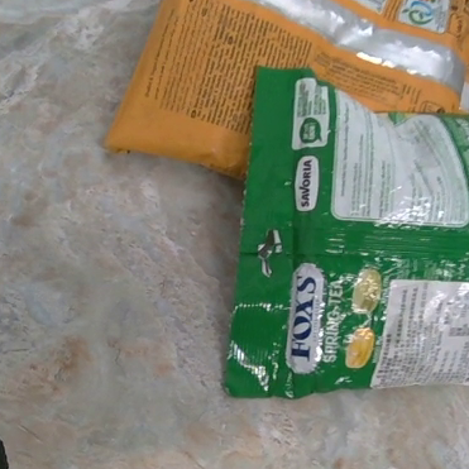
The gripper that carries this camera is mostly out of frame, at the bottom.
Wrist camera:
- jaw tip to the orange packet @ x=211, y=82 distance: 6.4 in
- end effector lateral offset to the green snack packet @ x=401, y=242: 2.5 in to the right
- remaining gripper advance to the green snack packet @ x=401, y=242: 4.4 in
